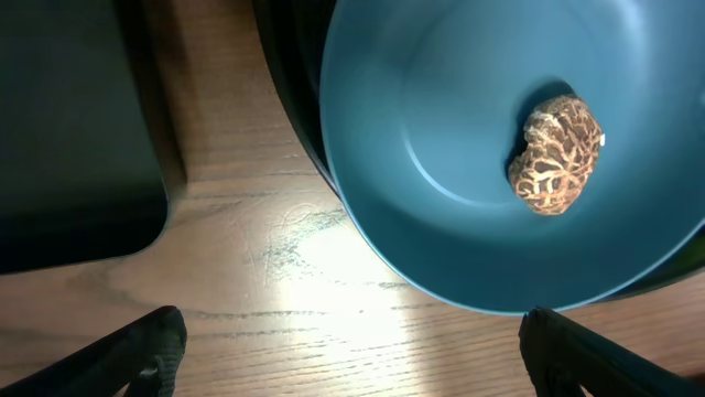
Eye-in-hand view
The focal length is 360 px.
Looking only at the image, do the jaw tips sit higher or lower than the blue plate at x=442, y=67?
lower
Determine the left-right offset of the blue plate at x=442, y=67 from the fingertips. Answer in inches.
1.8 in to the right
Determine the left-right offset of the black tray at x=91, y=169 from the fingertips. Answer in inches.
5.4 in to the left
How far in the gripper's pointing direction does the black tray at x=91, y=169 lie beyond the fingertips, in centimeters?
~10.2 cm
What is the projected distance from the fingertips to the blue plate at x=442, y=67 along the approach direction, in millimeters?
~127 mm
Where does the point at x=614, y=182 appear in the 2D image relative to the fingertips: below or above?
above
